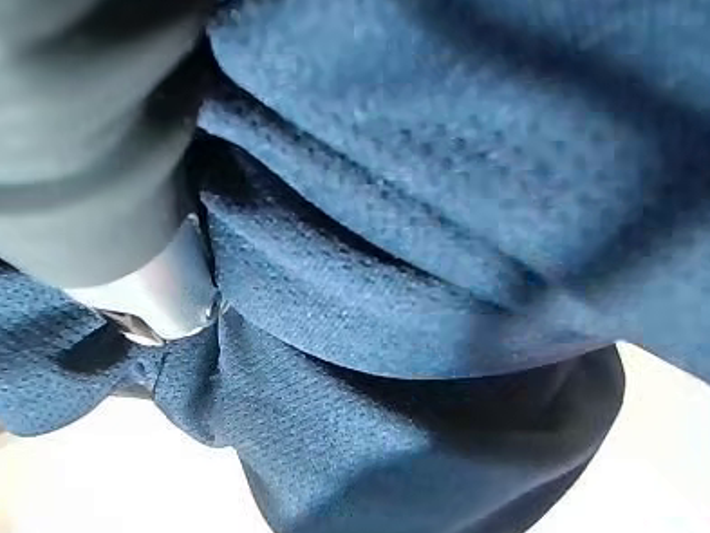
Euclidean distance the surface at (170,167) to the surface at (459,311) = 4.3 centimeters
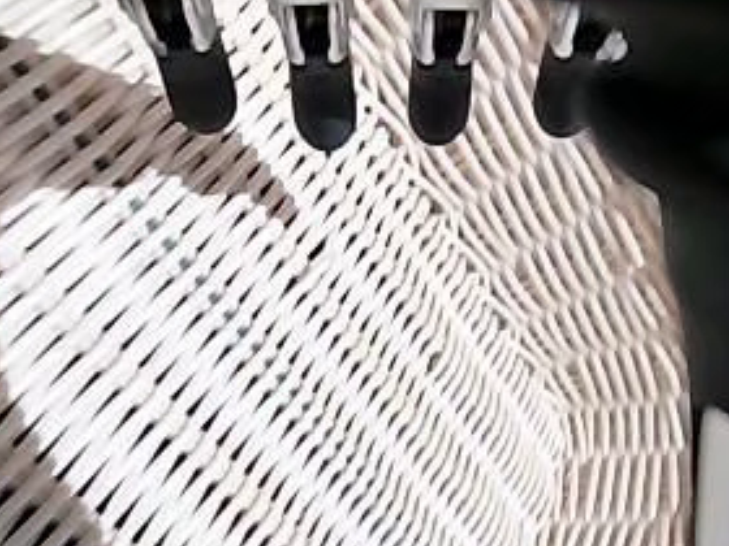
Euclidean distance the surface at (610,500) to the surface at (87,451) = 20.5 centimeters
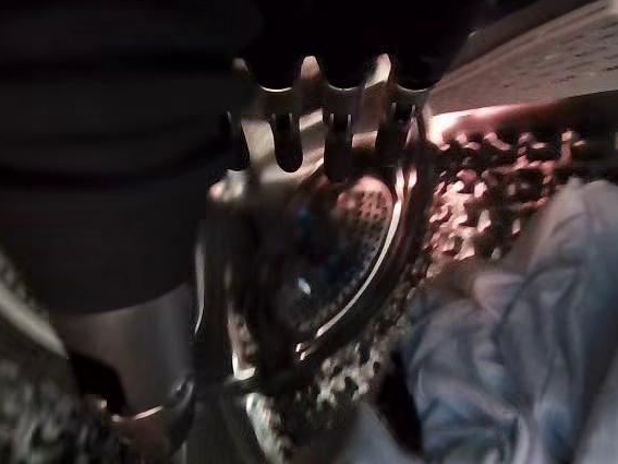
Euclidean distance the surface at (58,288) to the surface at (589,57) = 37.6 centimeters
